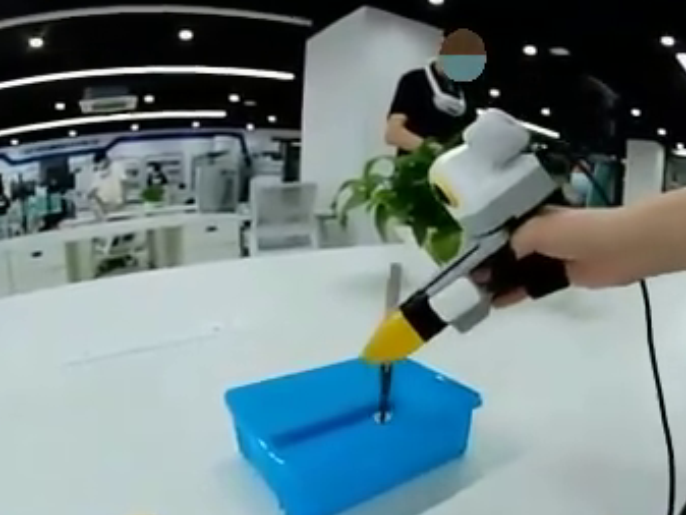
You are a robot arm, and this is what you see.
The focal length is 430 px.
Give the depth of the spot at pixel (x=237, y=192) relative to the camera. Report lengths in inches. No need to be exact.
Around 142 in.

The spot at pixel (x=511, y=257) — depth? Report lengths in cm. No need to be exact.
Depth: 27 cm.

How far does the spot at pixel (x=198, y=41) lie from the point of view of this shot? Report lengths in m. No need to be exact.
4.20 m or so.

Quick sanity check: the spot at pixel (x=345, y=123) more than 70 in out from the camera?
yep

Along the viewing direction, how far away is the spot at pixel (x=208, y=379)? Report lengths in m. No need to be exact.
0.45 m or so.

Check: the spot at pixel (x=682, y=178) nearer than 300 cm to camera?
nope

